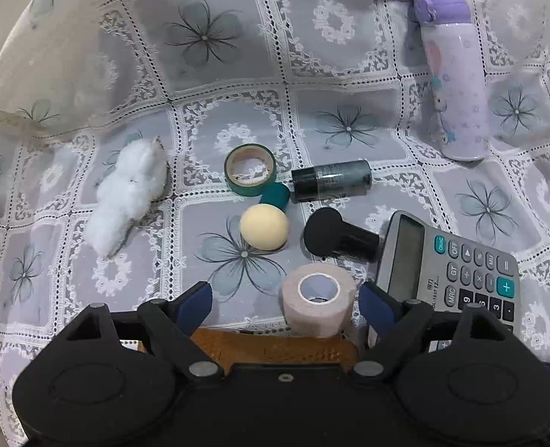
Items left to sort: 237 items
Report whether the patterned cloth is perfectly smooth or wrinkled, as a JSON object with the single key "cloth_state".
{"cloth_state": "wrinkled"}
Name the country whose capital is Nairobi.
Kenya
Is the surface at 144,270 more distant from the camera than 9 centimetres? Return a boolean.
True
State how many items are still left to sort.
There are 237 items left to sort.
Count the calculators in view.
Just one
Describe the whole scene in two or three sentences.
Several small items lie on a pale grey cloth printed with flowers and lace patterns, including a calculator, rolls of tape, a dark cylinder, a fluffy white wad and a brown slab-like object. A lilac container lies near the top right. Black gripper fingers reach in from the bottom of the view.
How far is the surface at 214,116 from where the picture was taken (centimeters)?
Approx. 28.0 centimetres.
